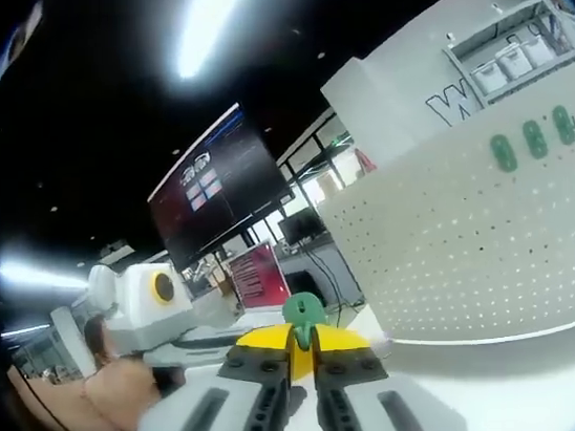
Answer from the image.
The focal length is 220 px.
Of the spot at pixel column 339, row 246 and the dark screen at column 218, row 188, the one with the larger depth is the dark screen at column 218, row 188.
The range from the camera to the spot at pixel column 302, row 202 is 522.9 cm.
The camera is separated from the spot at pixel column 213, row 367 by 10.3 cm.
